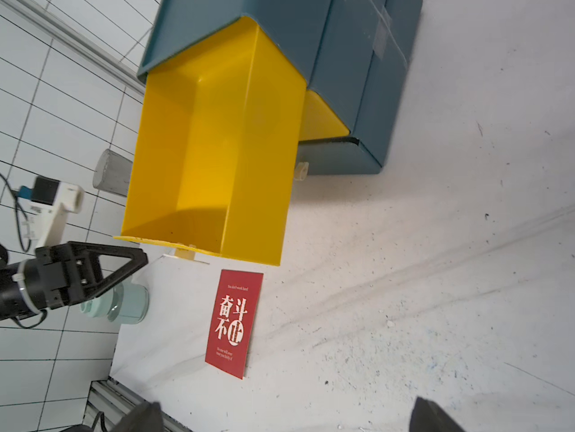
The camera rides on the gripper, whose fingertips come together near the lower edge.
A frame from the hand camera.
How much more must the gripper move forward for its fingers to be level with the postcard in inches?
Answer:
11.7
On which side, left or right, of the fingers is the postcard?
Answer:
left
